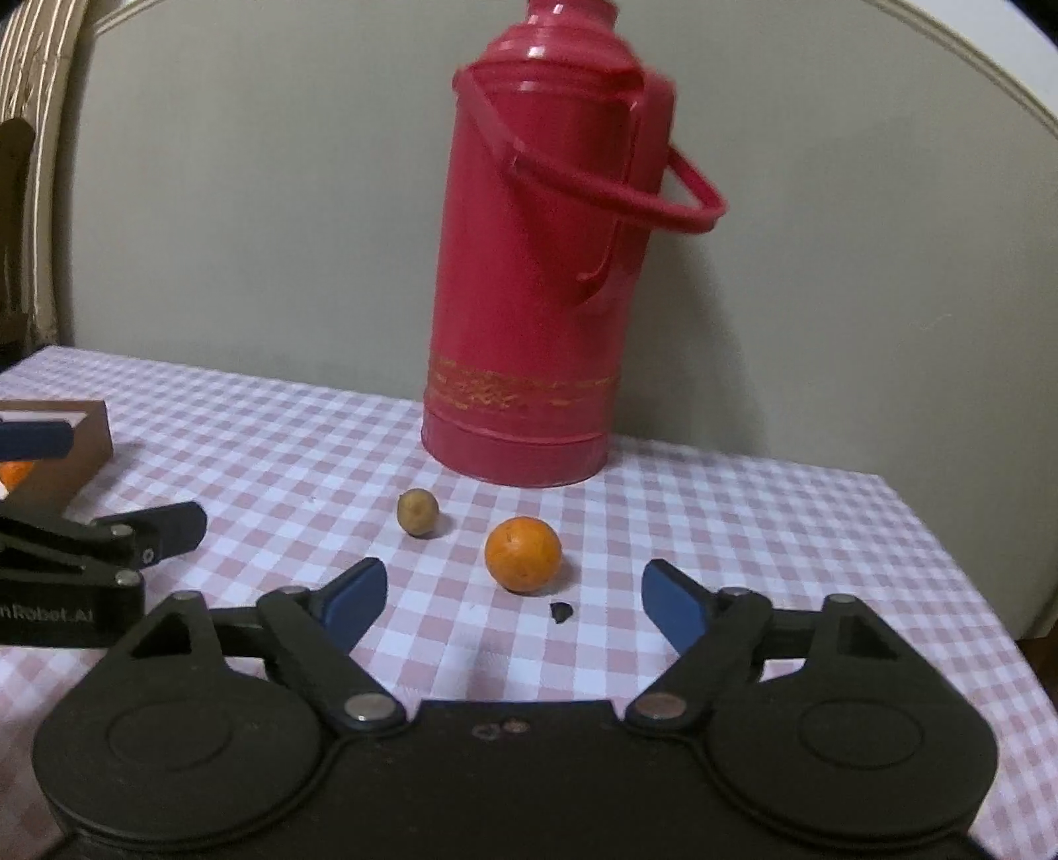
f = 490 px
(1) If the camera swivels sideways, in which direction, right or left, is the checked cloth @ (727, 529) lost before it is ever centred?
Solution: left
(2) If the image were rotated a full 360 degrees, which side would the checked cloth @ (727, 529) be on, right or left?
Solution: right
